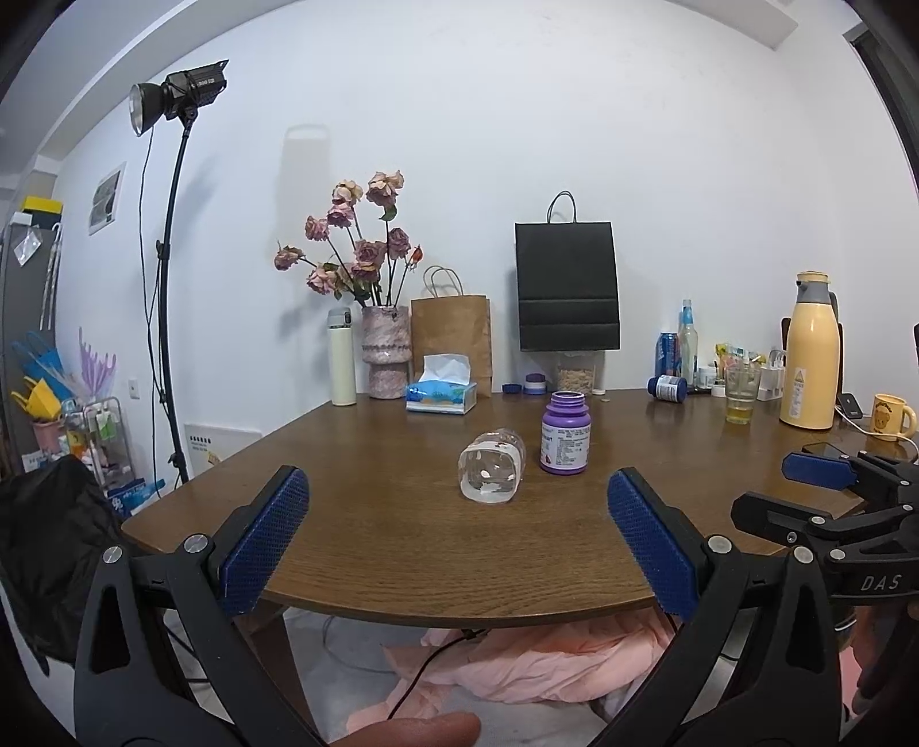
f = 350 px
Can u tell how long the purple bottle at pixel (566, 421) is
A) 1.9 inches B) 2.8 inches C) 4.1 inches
C) 4.1 inches
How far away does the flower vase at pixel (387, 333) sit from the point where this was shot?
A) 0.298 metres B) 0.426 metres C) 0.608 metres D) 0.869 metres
D) 0.869 metres
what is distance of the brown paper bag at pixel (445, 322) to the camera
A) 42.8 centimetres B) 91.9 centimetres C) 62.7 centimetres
B) 91.9 centimetres
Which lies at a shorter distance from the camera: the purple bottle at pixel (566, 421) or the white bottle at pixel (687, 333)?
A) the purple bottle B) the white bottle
A) the purple bottle
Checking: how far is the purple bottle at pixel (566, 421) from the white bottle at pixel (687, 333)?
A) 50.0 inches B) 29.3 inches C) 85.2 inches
B) 29.3 inches
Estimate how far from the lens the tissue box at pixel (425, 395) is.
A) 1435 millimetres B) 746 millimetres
B) 746 millimetres
